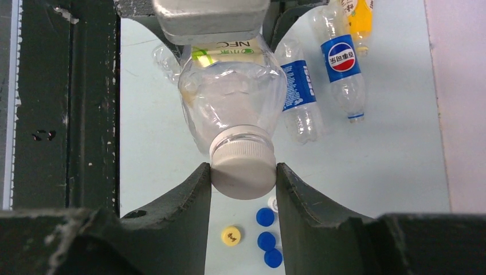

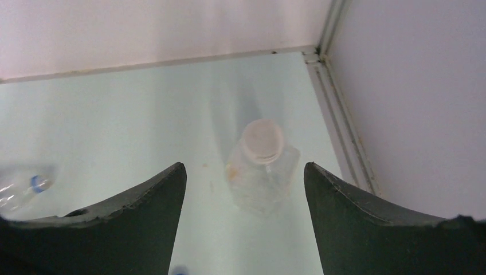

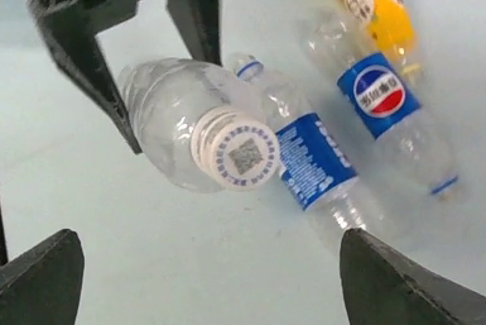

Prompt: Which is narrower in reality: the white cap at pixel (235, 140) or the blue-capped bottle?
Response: the white cap

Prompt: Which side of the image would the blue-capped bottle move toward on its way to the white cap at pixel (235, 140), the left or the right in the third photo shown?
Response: left

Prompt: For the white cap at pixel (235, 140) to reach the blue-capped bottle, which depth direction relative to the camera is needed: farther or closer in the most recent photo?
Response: farther

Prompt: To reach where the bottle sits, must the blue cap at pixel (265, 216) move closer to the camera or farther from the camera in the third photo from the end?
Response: closer

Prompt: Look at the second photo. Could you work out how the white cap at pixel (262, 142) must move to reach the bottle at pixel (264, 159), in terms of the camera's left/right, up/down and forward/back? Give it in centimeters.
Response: 0.2 cm to the right / 1.5 cm down / 0.0 cm back

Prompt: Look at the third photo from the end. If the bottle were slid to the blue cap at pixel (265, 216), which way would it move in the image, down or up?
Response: down

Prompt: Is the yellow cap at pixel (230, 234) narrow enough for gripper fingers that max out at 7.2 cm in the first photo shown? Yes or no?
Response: yes

